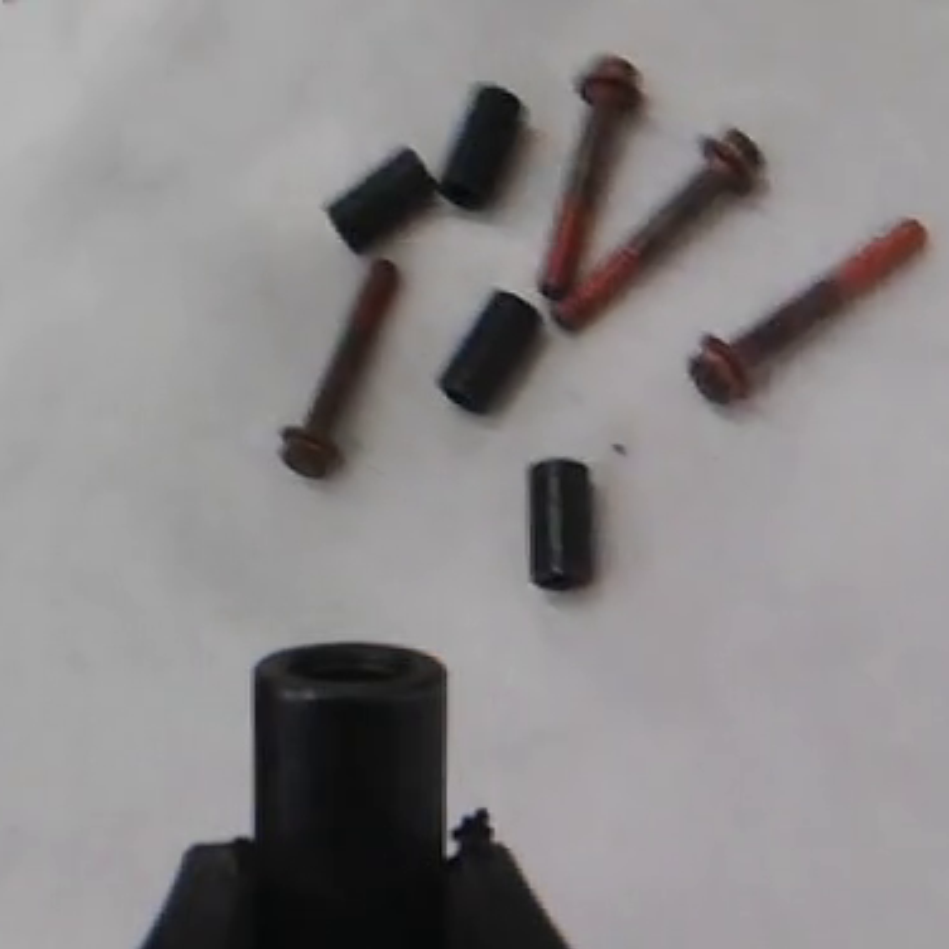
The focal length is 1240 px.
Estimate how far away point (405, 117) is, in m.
0.43
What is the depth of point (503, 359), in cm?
37.4
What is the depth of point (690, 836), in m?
0.33
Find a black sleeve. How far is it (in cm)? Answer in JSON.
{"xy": [352, 806], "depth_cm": 10.7}
